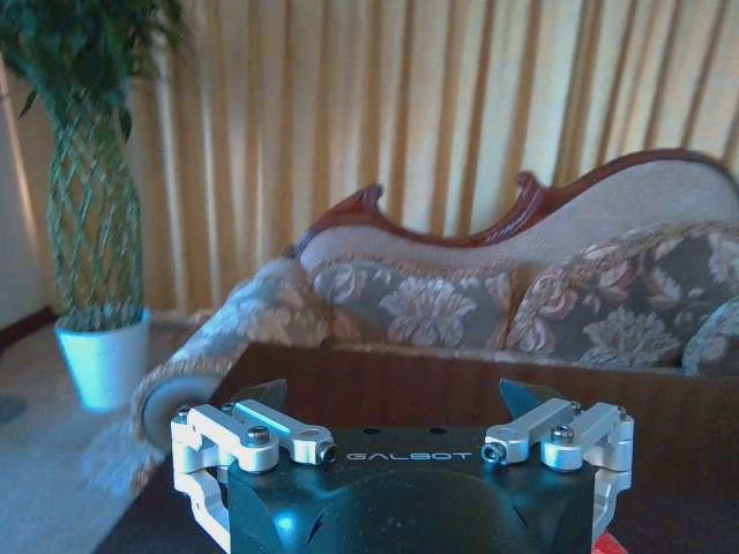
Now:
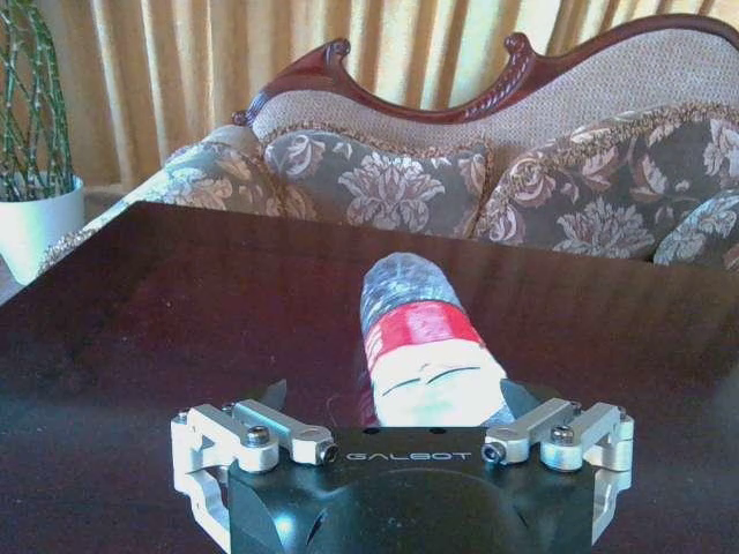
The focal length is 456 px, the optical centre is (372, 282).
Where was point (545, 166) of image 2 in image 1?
[565, 281]
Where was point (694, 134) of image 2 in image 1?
[697, 247]
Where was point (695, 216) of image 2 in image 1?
[713, 320]
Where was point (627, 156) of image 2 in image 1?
[639, 269]
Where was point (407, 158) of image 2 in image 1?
[439, 281]
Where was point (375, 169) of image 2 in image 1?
[412, 291]
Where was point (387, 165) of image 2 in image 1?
[422, 288]
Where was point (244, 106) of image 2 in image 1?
[290, 241]
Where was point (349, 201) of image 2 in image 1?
[390, 321]
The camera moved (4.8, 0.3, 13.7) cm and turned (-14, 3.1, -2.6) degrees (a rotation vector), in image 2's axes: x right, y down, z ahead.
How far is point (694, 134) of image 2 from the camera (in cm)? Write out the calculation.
Same point in image 1: (697, 247)
Lens distortion: small
With the camera's turn undone = (697, 247) rotated by (14, -3.1, 2.6) degrees = (678, 149)
Disparity in x = 678 - 694 = -16 px
Pixels from centre = 678 - 372 = 306 px
Depth = (focal length * move right - pixels from centre * move ahead) / disparity = (456 * 4.8 - 306 * 13.7) / (-16) = (2188.8 - 4192.2) / (-16) = -2003.4 / (-16) = 125.2 cm
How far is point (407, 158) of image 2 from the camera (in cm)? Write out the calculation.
Same point in image 1: (439, 281)
Lens distortion: small
With the camera's turn undone = (439, 281) rotated by (14, -3.1, 2.6) degrees = (418, 170)
Disparity in y = 170 - 158 = 12 px
Pixels from centre = 170 - 282 = -112 px
Depth = (focal length * move down - pixels from centre * move ahead) / disparity = (456 * 0.3 - (-112) * 13.7) / 12 = (136.8 - (-1534.4)) / 12 = 1671.2 / 12 = 139.3 cm
